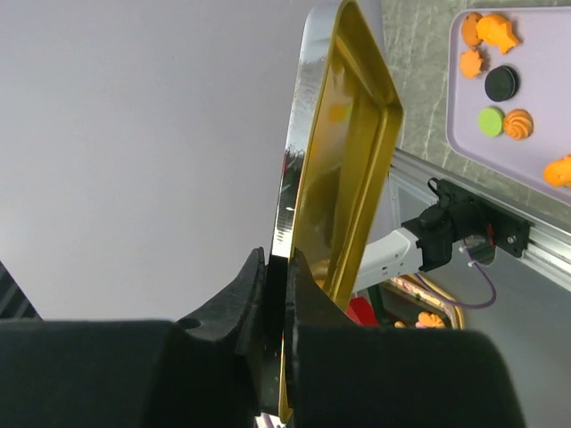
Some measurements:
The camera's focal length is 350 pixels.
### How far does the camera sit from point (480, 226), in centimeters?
~58.9cm

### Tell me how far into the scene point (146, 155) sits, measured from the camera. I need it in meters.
~0.676m

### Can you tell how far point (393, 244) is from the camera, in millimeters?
~545mm

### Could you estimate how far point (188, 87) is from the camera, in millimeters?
~652mm

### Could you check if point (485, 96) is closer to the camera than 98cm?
Yep

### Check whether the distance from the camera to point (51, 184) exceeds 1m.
Nope

